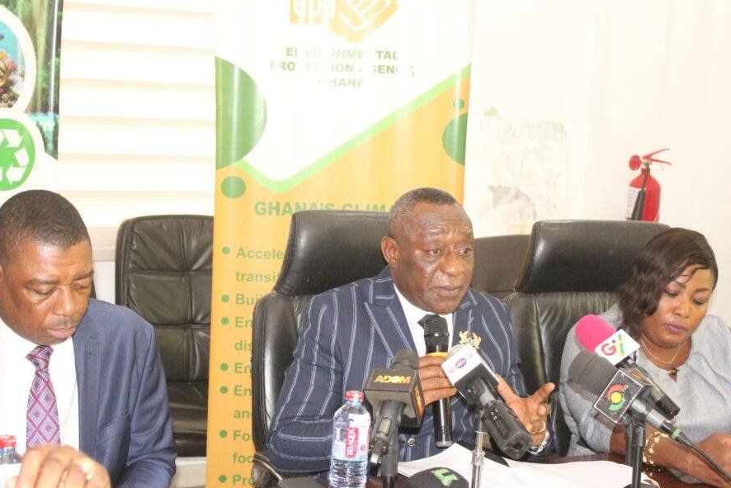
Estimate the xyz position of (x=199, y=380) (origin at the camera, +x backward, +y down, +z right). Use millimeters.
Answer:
(-4084, 633, -773)

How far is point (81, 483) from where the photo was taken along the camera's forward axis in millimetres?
1147

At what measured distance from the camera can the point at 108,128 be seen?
4125mm

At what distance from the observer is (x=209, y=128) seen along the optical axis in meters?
4.25

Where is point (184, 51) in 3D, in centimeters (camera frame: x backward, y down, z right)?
(-417, -91, -86)

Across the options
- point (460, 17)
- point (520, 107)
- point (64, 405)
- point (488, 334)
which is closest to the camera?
point (64, 405)

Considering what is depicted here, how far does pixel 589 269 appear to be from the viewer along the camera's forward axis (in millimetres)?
3019

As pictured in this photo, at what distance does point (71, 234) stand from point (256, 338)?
29.3 inches

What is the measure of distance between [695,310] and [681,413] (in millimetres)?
314

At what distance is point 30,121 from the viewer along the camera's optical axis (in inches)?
133

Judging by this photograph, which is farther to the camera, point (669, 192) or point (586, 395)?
point (669, 192)

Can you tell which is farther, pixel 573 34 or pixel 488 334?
pixel 573 34

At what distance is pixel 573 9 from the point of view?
4.84 meters

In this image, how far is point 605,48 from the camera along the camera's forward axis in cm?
492

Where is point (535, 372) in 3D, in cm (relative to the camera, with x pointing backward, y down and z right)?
(-300, 44, 58)

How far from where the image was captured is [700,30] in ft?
16.8

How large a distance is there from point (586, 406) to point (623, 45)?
116 inches

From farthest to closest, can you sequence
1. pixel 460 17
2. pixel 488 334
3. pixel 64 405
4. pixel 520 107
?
pixel 520 107 → pixel 460 17 → pixel 488 334 → pixel 64 405

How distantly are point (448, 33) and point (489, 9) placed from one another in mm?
1085

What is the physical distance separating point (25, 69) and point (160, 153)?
95 cm

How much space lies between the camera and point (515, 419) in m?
1.67

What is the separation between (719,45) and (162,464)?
14.0 feet

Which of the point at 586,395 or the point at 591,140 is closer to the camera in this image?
the point at 586,395
